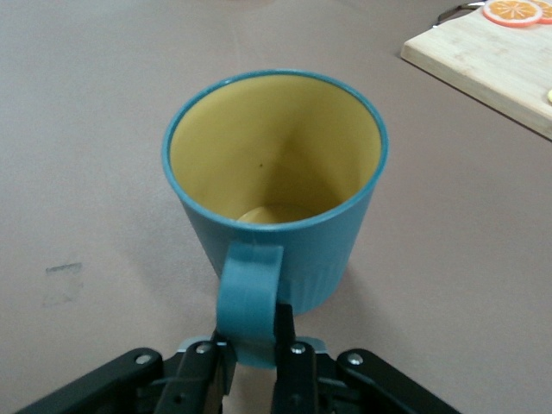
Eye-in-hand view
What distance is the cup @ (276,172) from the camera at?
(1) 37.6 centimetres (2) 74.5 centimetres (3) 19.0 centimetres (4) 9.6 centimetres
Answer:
(3)
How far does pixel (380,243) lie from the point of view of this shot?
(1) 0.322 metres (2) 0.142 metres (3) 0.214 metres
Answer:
(3)
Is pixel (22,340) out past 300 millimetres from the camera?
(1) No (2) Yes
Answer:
(1)
